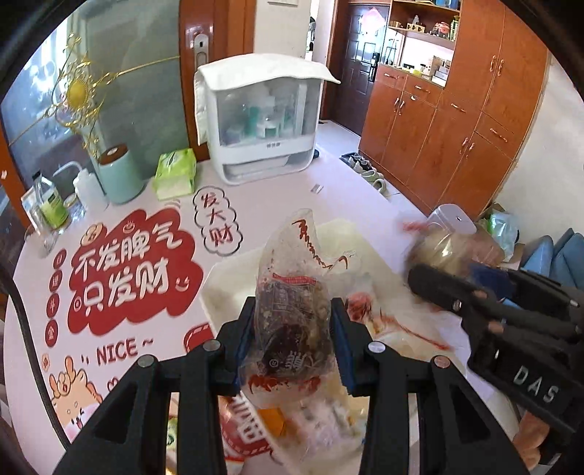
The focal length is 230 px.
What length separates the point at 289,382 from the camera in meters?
0.100

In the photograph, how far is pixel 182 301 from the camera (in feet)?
1.046

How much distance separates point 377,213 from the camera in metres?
0.483

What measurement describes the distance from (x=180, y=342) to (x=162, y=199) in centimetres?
34.3

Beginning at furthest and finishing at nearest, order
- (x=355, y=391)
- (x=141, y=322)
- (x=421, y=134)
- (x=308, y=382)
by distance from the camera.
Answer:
(x=421, y=134)
(x=141, y=322)
(x=308, y=382)
(x=355, y=391)

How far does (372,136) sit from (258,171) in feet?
5.825

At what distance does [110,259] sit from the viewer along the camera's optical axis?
13.72 inches

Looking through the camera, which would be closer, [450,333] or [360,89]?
[450,333]

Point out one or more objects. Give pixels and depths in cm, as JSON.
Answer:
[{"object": "white tray", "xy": [226, 278], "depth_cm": 29.3}, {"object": "white cabinet box", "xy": [263, 117], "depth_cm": 41.8}, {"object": "table", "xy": [277, 197], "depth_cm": 49.0}, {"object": "mint canister", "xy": [119, 172], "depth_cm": 39.1}, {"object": "green tissue pack", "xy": [175, 172], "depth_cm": 43.2}]

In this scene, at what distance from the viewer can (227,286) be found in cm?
30.6

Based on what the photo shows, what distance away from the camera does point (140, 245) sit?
0.377 m

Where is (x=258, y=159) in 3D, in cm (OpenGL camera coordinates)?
(-6.8, 19.1, -45.6)

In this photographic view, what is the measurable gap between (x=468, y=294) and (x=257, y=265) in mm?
262

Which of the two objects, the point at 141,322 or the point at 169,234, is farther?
the point at 169,234

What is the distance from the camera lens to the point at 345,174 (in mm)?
572

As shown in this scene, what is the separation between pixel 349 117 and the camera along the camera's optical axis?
2532mm

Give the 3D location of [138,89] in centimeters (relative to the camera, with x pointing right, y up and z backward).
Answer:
(-38.1, 39.5, -35.6)

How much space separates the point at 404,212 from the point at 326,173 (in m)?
1.299
